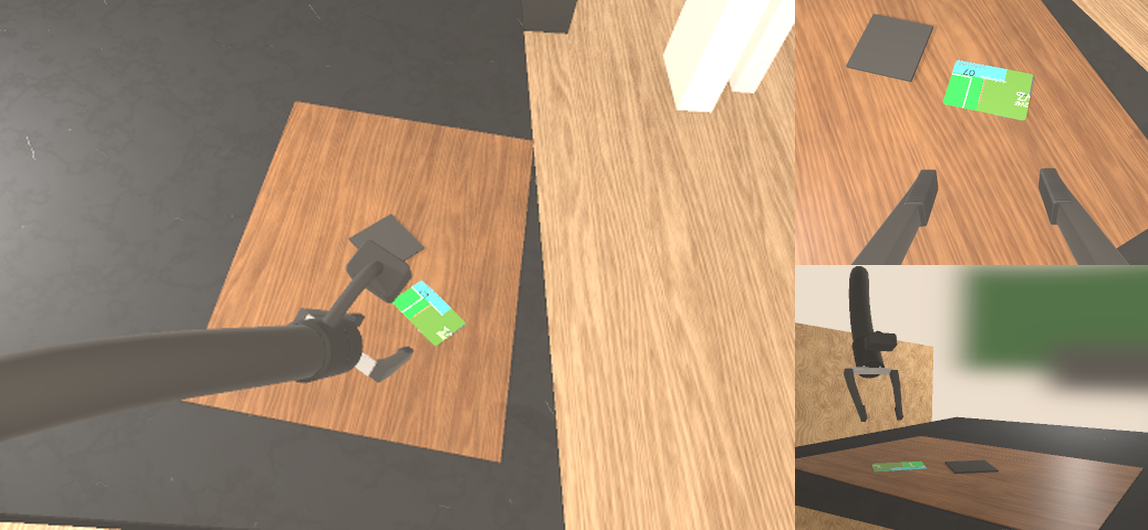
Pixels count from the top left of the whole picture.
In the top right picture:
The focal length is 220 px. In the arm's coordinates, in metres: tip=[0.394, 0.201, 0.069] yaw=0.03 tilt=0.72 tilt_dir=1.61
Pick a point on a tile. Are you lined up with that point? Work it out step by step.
Tile: pixel (890, 47)
Spot straight below the gripper: (988, 186)
Error right in the image: about -0.108 m
Error up in the image: about 0.149 m
Image right, in the arm's axes = (cos(yaw), sin(yaw)) = (cos(0.03), sin(0.03)) = (1.000, 0.030)
Image up, in the arm's axes = (-sin(yaw), cos(yaw)) = (-0.030, 1.000)
Move = error right * image right + error up * image up = -0.108 * (1.000, 0.030) + 0.149 * (-0.030, 1.000) = (-0.112, 0.146) m
Goal = tip + move = (0.394, 0.201) + (-0.112, 0.146) = (0.282, 0.347) m
Length of the move = sqrt((-0.112)^2 + 0.146^2) = 0.184 m
Lined up (within 0.02 m)? 0.184 >= 0.02, so no
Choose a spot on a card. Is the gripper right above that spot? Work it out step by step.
Card: pixel (989, 89)
Spot straight below the gripper: (988, 186)
Error right in the image: about 0.001 m
Error up in the image: about 0.097 m
Image right, in the arm's axes = (cos(yaw), sin(yaw)) = (cos(0.03), sin(0.03)) = (1.000, 0.030)
Image up, in the arm's axes = (-sin(yaw), cos(yaw)) = (-0.030, 1.000)
Move = error right * image right + error up * image up = 0.001 * (1.000, 0.030) + 0.097 * (-0.030, 1.000) = (-0.002, 0.097) m
Goal = tip + move = (0.394, 0.201) + (-0.002, 0.097) = (0.392, 0.298) m
Length of the move = sqrt((-0.002)^2 + 0.097^2) = 0.097 m
Lined up (within 0.02 m)? 0.097 >= 0.02, so no
